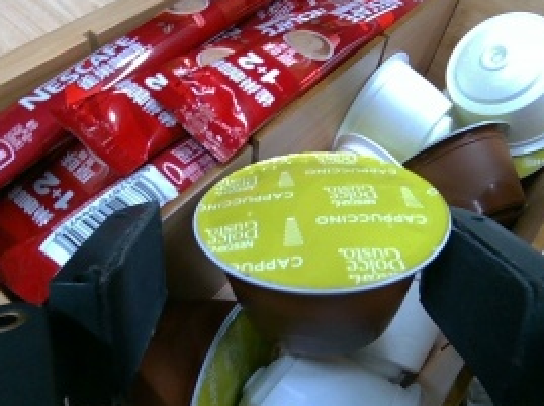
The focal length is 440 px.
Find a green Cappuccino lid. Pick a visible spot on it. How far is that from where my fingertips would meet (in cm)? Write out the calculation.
Where the fingertips would meet: pixel (292, 245), depth ~ 11.2 cm
Green Cappuccino lid: pixel (326, 223), depth ~ 7.8 cm
Ahead = object depth - fingertip depth = 7.8 - 11.2 = -3.4 cm
Right of the fingertips ~ 0.3 cm
Down from the fingertips ~ -0.6 cm
Distance = sqrt(ahead**2 + right**2 + down**2) = sqrt((-3.4)**2 + 0.3**2 + (-0.6)**2) = 3.5 cm
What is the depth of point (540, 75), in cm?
14.5
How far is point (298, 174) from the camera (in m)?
0.089
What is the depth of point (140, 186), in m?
0.107
